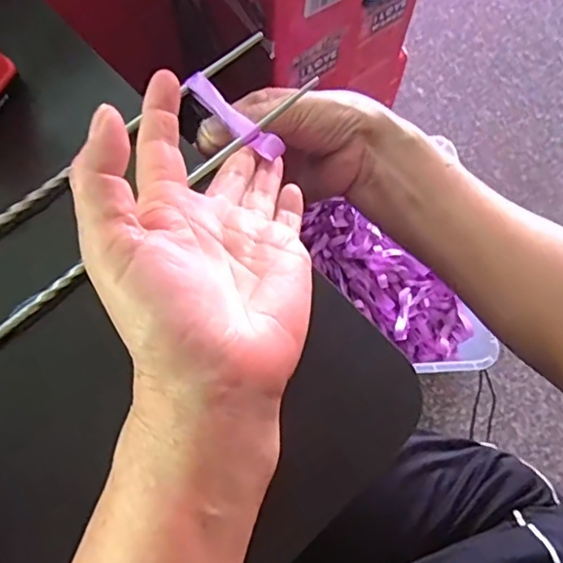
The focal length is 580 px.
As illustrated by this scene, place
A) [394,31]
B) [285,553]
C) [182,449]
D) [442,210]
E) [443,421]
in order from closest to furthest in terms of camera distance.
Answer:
[182,449] < [285,553] < [442,210] < [394,31] < [443,421]

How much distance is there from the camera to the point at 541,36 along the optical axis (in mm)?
1361

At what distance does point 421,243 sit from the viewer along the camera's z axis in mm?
361

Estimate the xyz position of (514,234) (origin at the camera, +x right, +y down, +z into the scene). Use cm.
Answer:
(13.7, -2.7, 33.8)

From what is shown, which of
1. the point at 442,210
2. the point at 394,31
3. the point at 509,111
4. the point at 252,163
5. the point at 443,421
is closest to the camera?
the point at 252,163

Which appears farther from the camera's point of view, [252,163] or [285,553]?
[252,163]

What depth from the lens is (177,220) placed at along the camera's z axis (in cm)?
23.5

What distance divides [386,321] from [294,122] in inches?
14.16

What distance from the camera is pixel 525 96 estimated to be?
4.201ft

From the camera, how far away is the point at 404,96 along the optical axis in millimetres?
1283

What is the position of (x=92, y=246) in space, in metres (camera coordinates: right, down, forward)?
(-0.067, -0.012, 0.206)

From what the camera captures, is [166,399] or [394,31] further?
[394,31]

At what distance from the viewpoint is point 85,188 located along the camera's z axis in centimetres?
20.5

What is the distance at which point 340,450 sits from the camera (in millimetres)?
269

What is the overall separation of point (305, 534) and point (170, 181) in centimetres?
16.6

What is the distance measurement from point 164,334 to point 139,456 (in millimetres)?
44

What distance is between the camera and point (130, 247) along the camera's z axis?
0.669ft

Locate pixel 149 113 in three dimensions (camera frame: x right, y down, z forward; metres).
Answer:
(-0.061, -0.078, 0.267)

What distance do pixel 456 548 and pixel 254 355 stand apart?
28.2 cm

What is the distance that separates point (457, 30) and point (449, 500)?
48.08 inches

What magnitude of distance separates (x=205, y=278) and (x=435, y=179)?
19.0 centimetres

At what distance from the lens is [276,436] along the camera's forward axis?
22.6 centimetres
